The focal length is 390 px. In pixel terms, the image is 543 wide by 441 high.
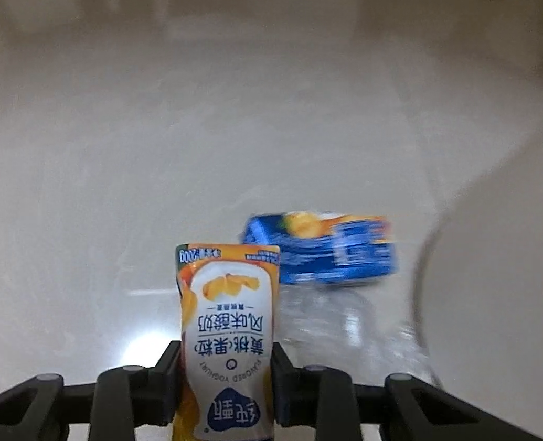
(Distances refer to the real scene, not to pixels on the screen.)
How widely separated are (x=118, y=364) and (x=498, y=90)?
526 mm

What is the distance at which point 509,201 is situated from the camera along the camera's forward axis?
0.353 metres

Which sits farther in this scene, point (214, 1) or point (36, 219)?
point (214, 1)

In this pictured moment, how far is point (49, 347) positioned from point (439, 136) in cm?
40.7

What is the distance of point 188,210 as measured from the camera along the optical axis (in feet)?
0.964

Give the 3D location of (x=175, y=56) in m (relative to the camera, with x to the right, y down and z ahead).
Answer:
(-0.089, -0.164, 0.346)

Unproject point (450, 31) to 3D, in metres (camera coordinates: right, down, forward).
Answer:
(0.252, -0.265, 0.446)

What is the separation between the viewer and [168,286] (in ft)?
0.889

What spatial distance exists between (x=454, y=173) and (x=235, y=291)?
1.024ft

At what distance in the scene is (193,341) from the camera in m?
0.120

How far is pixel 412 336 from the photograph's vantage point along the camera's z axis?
0.289 m

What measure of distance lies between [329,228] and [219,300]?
0.164 meters

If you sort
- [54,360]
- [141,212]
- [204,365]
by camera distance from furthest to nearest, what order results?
[141,212] → [54,360] → [204,365]

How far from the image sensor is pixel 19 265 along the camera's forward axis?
0.834 feet

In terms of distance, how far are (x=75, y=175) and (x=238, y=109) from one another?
152 millimetres

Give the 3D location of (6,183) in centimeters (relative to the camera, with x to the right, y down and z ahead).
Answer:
(-22.6, -3.9, 27.5)

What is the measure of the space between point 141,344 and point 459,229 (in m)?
0.295

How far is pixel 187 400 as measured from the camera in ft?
0.380

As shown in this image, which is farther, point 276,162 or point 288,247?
point 276,162

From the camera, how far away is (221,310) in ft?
0.402

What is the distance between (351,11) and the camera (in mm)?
414

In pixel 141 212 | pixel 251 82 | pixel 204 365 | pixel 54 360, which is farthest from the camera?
pixel 251 82
